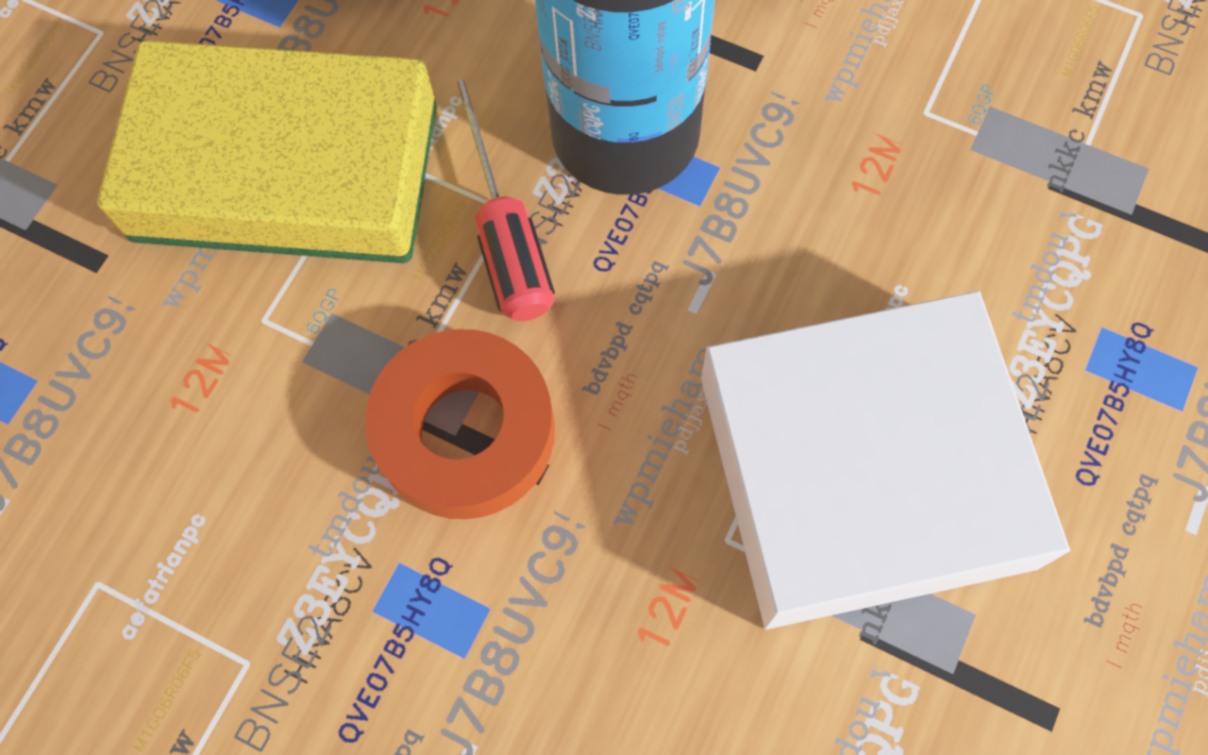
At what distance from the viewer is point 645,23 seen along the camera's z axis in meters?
0.37

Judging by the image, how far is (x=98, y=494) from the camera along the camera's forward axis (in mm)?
433

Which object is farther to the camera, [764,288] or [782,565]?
[764,288]

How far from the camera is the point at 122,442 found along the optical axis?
439 millimetres

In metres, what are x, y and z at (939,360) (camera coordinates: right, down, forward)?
(0.114, -0.006, 0.406)

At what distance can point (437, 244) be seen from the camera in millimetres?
464

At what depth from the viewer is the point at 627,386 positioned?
0.44 meters

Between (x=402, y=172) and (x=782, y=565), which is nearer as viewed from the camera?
(x=782, y=565)

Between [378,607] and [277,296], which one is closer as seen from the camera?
[378,607]

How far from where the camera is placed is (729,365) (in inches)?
16.03

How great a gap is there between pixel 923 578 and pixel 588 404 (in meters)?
0.13

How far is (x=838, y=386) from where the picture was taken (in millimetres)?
404

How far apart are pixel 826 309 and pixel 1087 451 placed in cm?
10.7

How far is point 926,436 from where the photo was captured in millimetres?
397

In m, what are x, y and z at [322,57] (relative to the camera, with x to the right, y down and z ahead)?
(-0.108, -0.123, 0.457)

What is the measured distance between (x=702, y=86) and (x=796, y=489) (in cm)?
15.0

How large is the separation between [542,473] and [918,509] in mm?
132
